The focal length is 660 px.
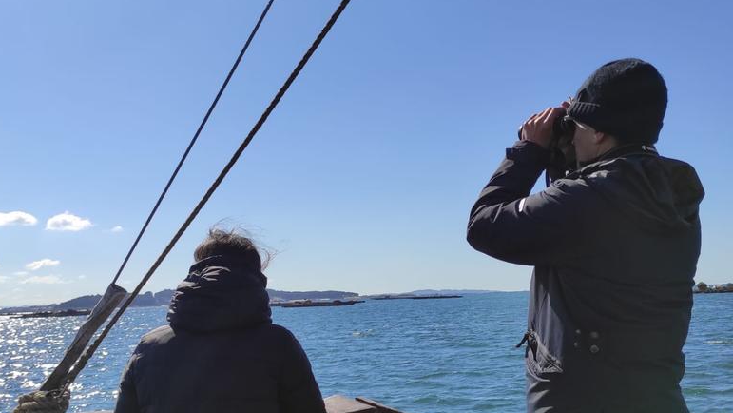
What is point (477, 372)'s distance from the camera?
77.5 ft

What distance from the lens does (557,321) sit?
1.72 metres

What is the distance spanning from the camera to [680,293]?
5.73 ft

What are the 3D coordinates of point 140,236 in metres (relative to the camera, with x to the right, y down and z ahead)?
(-1.26, 0.17, 3.69)

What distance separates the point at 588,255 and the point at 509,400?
1685cm

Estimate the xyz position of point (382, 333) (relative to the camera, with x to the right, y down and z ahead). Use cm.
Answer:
(127, 1011, 5220)

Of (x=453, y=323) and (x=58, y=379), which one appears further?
(x=453, y=323)

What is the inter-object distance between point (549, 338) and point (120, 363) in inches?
1652

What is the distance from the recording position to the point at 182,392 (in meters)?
1.85

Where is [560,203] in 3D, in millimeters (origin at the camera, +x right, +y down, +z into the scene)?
(494, -7, 1699)

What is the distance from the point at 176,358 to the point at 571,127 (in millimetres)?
1338

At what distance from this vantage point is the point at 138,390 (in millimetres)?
1983

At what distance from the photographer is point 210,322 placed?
6.29 feet

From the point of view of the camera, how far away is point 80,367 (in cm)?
358

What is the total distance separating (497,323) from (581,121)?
58.4 m

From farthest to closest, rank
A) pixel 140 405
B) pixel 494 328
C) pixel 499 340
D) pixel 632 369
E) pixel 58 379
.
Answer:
1. pixel 494 328
2. pixel 499 340
3. pixel 58 379
4. pixel 140 405
5. pixel 632 369

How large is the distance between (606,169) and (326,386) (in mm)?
21753

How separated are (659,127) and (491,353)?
98.4ft

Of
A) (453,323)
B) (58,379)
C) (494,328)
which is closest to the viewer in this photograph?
(58,379)

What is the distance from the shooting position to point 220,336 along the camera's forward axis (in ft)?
6.30

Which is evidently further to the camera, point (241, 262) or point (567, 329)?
point (241, 262)

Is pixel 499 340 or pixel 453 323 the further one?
pixel 453 323

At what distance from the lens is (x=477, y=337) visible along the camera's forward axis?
136 feet
